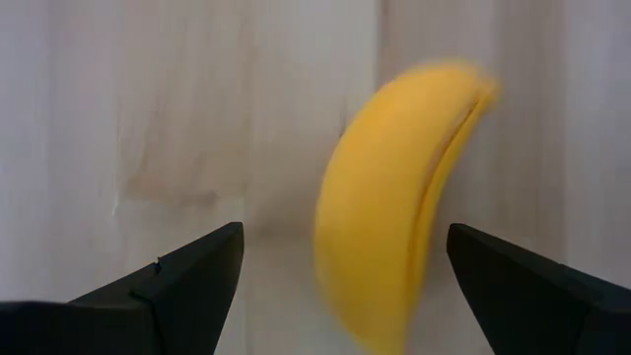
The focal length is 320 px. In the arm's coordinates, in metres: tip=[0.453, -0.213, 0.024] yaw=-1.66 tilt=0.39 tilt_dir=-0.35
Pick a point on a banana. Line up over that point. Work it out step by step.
Banana: at (395, 197)
Going straight down, the gripper lands at: (347, 236)
Offset right in the picture: about 0.016 m
Offset up in the picture: about 0.012 m
Picture right, in the arm's axes = (cos(yaw), sin(yaw)) = (cos(-1.66), sin(-1.66)) = (-0.089, -0.996)
Picture up, in the arm's axes = (-sin(yaw), cos(yaw)) = (0.996, -0.089)
Move = offset right * picture right + offset up * picture up = 0.016 * (-0.089, -0.996) + 0.012 * (0.996, -0.089) = (0.011, -0.017) m
Target = tip + move = (0.453, -0.213) + (0.011, -0.017) = (0.464, -0.230) m
Distance to move = sqrt(0.011^2 + (-0.017)^2) = 0.02025 m
Lined up already (within 0.02 m)? 0.02025 >= 0.02, so no
